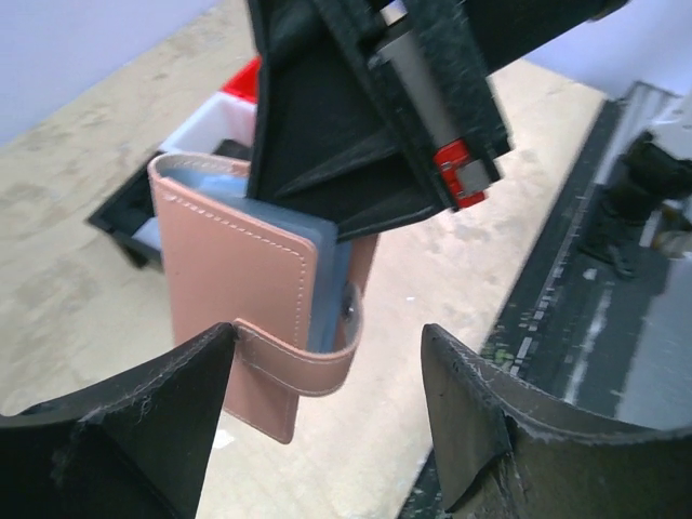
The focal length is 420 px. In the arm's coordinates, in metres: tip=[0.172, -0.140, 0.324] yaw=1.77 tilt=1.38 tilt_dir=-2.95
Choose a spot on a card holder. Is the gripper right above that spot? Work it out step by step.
Card holder: pixel (239, 270)
Where the gripper would land: (328, 333)
Gap right in the image ≈ -0.027 m
Gap up in the image ≈ 0.012 m
Image right, in the arm's axes = (cos(yaw), sin(yaw)) = (cos(1.77), sin(1.77)) = (-0.198, 0.980)
Image up, in the arm's axes = (-sin(yaw), cos(yaw)) = (-0.980, -0.198)
Move = gap right · image right + gap up · image up = -0.027 · (-0.198, 0.980) + 0.012 · (-0.980, -0.198) = (-0.006, -0.029) m
Goal = tip + move = (0.172, -0.140) + (-0.006, -0.029) = (0.166, -0.169) m
Length of the move = √((-0.006)² + (-0.029)²) = 0.030 m
Lined up (within 0.02 m)? 0.030 ≥ 0.02, so no
